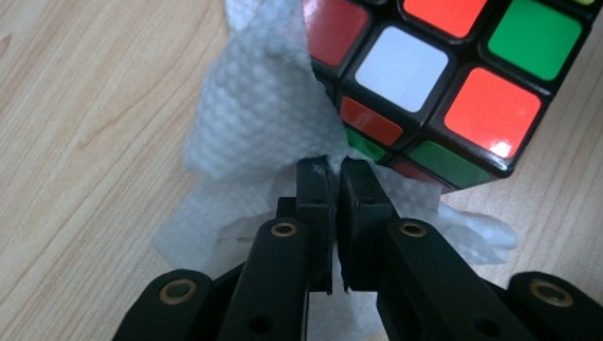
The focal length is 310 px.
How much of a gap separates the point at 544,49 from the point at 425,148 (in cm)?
2.9

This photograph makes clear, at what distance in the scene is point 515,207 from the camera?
0.111 m

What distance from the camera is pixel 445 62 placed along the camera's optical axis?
0.202ft

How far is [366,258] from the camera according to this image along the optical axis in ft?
0.212

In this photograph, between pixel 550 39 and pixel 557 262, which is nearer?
pixel 550 39

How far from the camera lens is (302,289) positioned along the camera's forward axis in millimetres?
45

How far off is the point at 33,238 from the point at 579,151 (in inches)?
8.10

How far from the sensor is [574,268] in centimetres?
10.6

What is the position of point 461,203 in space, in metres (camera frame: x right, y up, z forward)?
(0.057, -0.012, 0.110)

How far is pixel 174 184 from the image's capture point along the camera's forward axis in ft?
0.389

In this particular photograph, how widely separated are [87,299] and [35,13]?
12.3 cm

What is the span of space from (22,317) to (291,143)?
0.121 meters

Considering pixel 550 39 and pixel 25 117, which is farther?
pixel 25 117

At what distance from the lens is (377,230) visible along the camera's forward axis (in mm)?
63

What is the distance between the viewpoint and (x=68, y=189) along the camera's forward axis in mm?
121

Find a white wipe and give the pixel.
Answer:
(255, 120)

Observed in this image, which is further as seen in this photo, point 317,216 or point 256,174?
point 256,174

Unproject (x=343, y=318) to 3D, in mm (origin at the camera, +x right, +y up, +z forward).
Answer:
(12, -44, 92)

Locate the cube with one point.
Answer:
(428, 76)
